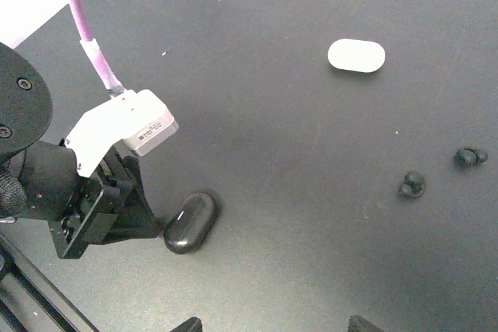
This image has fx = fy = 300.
What's the minimum gripper opening that fits around the small rounded glossy black earbud located at (411, 188)? Give it in centimeters.
2.1

Guess how far the small rounded glossy black earbud located at (411, 188) is from the lens. Give it in centimeters.
29.2

